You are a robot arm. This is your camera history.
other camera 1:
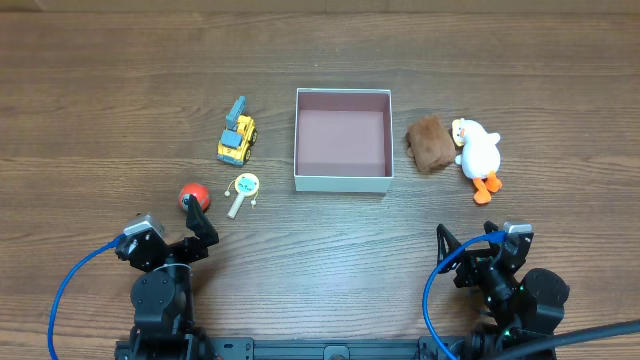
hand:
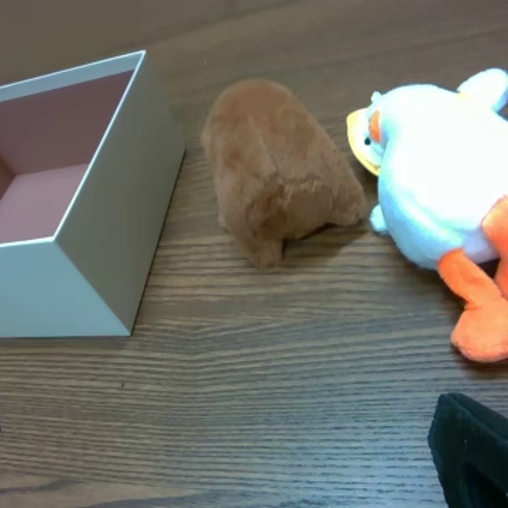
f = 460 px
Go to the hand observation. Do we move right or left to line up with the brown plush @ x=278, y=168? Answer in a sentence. With respect to the fingers, the brown plush @ x=278, y=168 is located on the right.
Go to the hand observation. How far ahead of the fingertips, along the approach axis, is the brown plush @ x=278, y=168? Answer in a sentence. The approach depth from the fingertips to the brown plush @ x=278, y=168 is about 16.8cm.
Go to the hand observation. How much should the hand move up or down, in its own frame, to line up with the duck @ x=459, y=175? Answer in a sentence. For the arm to point straight at the duck @ x=459, y=175, its up/down shift in the gripper's own frame is 1.6cm up.
